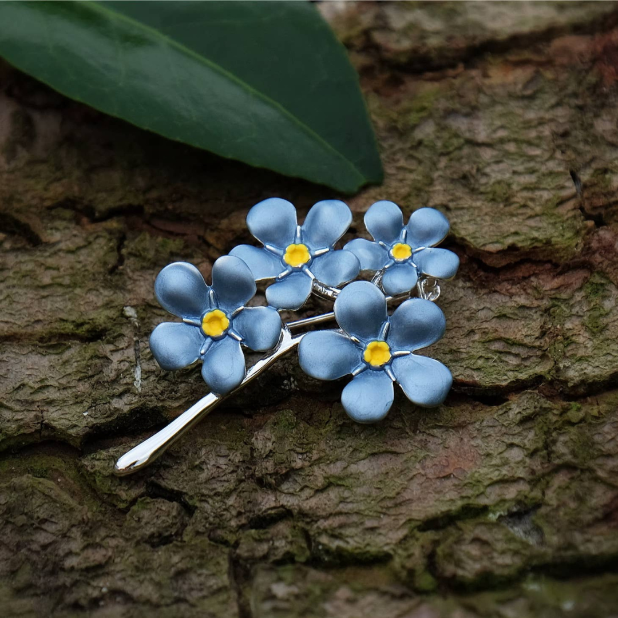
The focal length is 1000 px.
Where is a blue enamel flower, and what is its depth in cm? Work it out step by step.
Position in the image: (379, 352)
Edges: (306, 334), (449, 371)
Size in pixels = √((449 − 306)² + (371 − 334)²) = 148 px
Real size ≈ 1.9 cm
Depth = focal length × real size ÷ size in pixels = 1000 × 1.9 ÷ 148 = 12.8 cm
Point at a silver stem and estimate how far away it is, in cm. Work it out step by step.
Position in the image: (213, 400)
Edges: (114, 469), (427, 278)
Size in pixels = √((427 − 114)² + (469 − 278)²) = 367 px
Real size ≈ 4.7 cm
Depth = focal length × real size ÷ size in pixels = 1000 × 4.7 ÷ 367 = 12.8 cm
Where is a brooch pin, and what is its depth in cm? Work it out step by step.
Position in the image: (290, 289)
Edges: (154, 353), (455, 272)
Size in pixels = √((455 − 154)² + (353 − 272)²) = 312 px
Real size ≈ 4.2 cm
Depth = focal length × real size ÷ size in pixels = 1000 × 4.2 ÷ 312 = 13.5 cm
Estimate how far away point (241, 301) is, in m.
0.133
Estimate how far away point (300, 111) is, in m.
0.146
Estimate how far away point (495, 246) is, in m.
0.141
